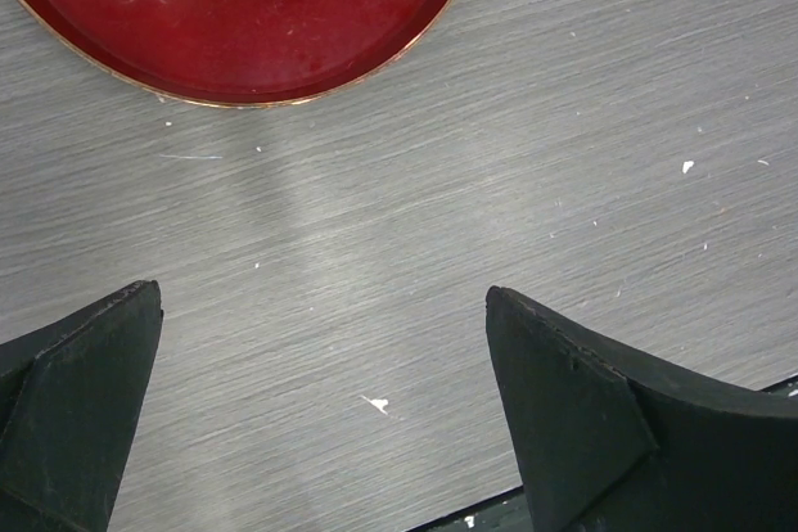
the red tray near column 197, row 21 depth (from camera) ... 0.326 m
left or right the red tray near column 197, row 21 ... left
